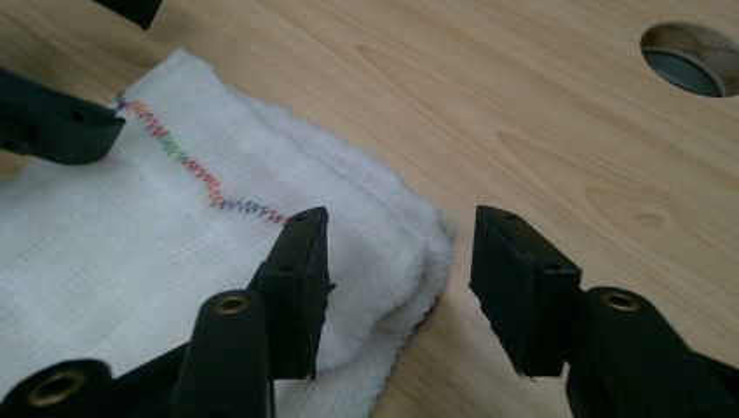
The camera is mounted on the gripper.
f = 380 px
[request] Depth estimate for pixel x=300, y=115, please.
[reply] Approximately 156 millimetres.
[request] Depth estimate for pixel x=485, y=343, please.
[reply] Approximately 117 millimetres.
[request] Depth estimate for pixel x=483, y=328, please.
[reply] Approximately 119 millimetres.
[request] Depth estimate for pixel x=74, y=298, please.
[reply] Approximately 109 millimetres.
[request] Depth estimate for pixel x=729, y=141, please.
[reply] Approximately 155 millimetres.
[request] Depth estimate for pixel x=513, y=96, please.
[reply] Approximately 163 millimetres.
